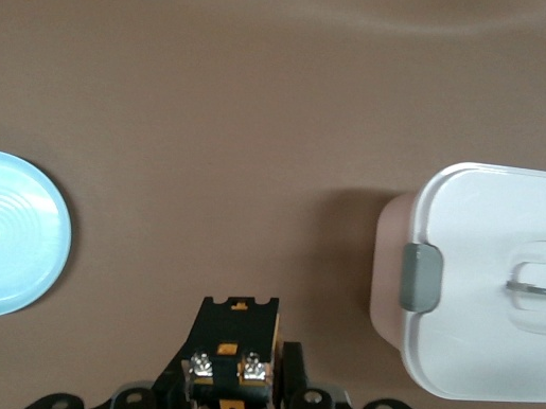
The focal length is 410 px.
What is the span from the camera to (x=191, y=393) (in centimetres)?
12.2

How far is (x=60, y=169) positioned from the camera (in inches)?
18.68

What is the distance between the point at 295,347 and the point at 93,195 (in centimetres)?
40.0

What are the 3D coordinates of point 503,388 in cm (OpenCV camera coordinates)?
(23.1, 18.5, 40.6)

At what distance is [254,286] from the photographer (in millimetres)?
514

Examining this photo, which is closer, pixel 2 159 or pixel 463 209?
pixel 463 209

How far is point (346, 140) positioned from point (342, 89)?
0.067m

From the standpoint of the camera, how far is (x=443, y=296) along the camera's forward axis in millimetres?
395

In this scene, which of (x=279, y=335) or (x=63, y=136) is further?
(x=63, y=136)

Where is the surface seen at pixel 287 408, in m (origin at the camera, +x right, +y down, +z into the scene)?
(0.004, 0.061, 0.119)

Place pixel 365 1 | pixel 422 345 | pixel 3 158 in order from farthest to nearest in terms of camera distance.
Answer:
pixel 365 1
pixel 3 158
pixel 422 345

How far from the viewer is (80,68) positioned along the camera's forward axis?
483 mm

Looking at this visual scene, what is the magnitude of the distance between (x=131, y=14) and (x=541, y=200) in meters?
0.504

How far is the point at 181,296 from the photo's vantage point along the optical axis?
0.496 m

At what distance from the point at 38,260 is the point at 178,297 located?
16.4cm

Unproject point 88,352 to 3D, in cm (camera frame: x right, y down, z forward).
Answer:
(-21.8, 17.5, 47.1)

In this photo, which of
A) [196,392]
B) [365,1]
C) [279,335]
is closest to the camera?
[196,392]

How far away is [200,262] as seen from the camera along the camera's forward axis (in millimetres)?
502

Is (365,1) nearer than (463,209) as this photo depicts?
No

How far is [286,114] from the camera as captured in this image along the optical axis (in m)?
0.532

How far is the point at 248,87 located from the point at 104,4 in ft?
0.638

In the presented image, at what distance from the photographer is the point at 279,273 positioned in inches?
20.52

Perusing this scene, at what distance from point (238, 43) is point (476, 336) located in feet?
1.410
